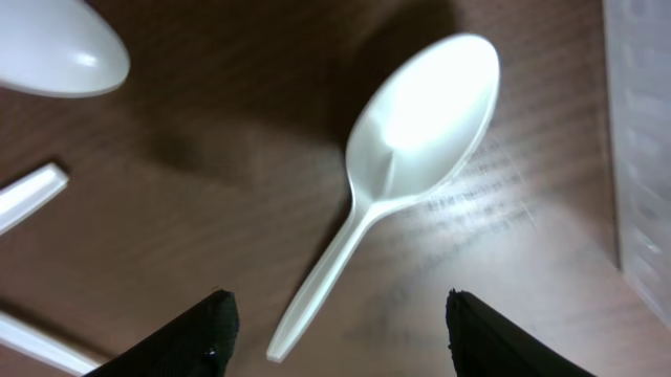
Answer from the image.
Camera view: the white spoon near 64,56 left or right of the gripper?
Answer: Left.
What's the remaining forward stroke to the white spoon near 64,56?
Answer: 3.9 centimetres.
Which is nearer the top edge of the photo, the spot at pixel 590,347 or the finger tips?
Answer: The finger tips.
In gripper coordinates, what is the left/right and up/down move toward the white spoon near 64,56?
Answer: 8.3 centimetres to the left, then 6.3 centimetres up.
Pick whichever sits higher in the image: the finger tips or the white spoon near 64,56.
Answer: The white spoon near 64,56.
